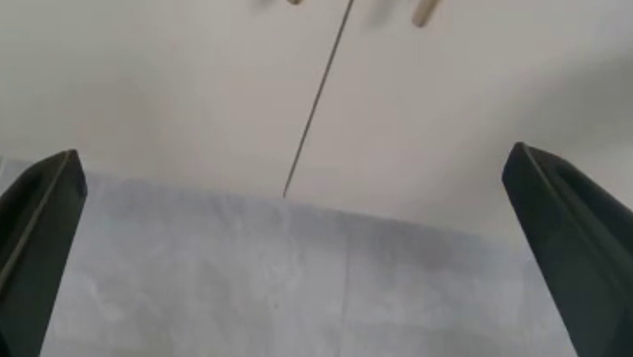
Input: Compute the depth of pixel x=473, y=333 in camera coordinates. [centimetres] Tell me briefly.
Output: From the lens, pixel x=473, y=333 is about 88.2 centimetres away.
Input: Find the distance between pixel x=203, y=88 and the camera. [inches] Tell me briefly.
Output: From where the picture was taken, pixel x=203, y=88 is about 20.7 inches away.
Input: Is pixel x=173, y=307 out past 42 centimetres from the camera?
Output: yep
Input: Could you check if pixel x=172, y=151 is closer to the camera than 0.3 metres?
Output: nope
